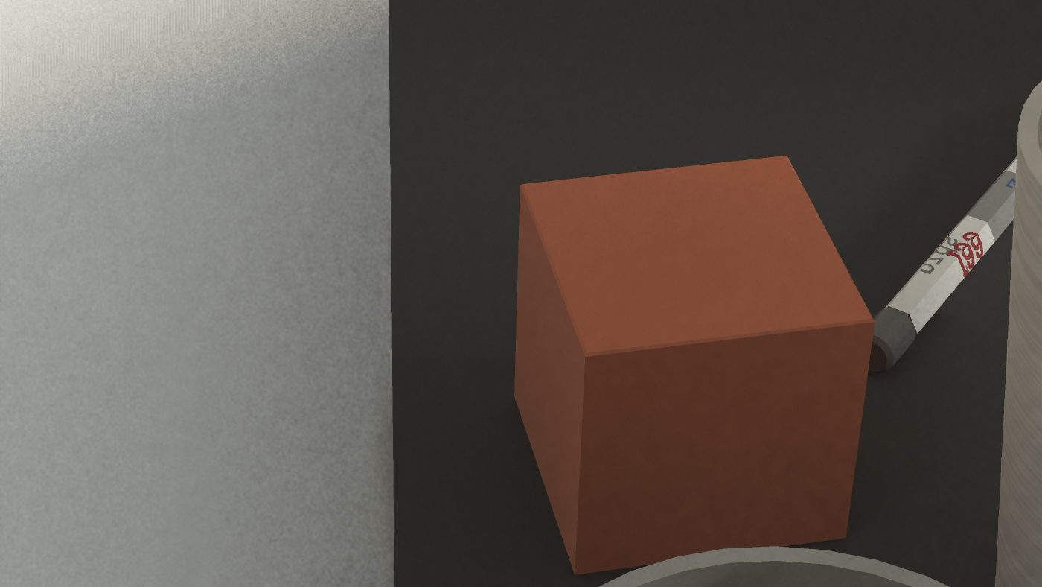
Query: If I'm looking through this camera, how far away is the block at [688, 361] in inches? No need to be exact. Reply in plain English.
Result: Measured from the camera, the block at [688, 361] is 18 inches away.
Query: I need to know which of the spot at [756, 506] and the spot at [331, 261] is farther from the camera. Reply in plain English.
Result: Comparing how far the spot at [756, 506] and the spot at [331, 261] are from the camera, the farther is the spot at [756, 506].
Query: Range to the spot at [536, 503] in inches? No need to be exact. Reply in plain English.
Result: Looking through the camera, the spot at [536, 503] is about 20 inches away.
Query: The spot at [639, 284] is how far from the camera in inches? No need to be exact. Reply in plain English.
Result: In this image, the depth of the spot at [639, 284] is roughly 18 inches.
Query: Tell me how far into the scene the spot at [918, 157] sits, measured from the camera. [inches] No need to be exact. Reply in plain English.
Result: By my estimate, the spot at [918, 157] is 24 inches from the camera.
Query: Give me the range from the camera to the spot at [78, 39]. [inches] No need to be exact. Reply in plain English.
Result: The camera is separated from the spot at [78, 39] by 12 inches.
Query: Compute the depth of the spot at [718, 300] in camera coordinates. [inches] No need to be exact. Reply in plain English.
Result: The picture puts the spot at [718, 300] at a depth of 18 inches.
